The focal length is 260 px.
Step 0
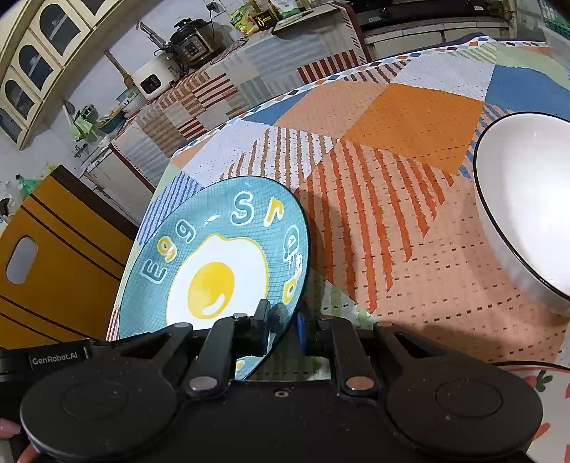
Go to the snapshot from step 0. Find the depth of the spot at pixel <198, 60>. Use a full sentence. In camera coordinates, the spot at pixel <198, 60> has a depth of 104.2 cm.
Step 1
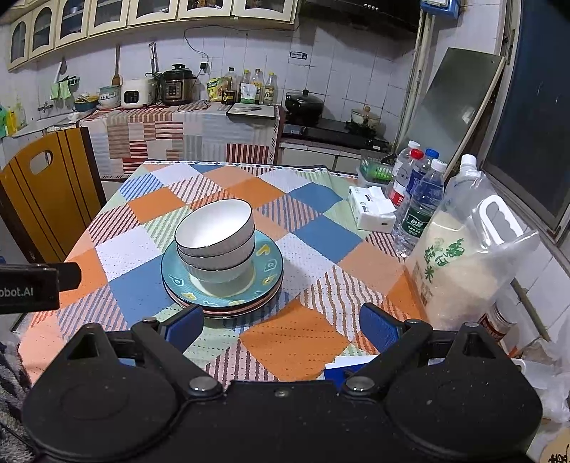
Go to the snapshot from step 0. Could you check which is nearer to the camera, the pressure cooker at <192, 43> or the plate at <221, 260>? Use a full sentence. When the pressure cooker at <192, 43> and the plate at <221, 260> are compared by distance to the camera, the closer is the plate.
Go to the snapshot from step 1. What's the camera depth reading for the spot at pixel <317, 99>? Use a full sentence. The camera sees the spot at pixel <317, 99> at a depth of 156.7 cm.
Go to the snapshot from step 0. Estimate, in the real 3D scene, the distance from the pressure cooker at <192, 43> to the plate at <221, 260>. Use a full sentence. The plate at <221, 260> lies at a distance from the pressure cooker at <192, 43> of about 129.6 cm.
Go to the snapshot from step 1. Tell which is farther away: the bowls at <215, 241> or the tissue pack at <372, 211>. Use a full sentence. Seen from the camera, of the bowls at <215, 241> and the tissue pack at <372, 211> the further one is the tissue pack.
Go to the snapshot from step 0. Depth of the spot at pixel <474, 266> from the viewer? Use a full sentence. The distance between the lens and the spot at pixel <474, 266> is 12.9 cm.
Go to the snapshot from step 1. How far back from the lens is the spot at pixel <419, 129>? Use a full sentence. From where the picture was taken, the spot at pixel <419, 129> is about 108.1 cm away.
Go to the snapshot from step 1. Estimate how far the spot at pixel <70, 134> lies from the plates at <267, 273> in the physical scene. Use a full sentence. From the plates at <267, 273> to the spot at pixel <70, 134> it is 74.4 cm.
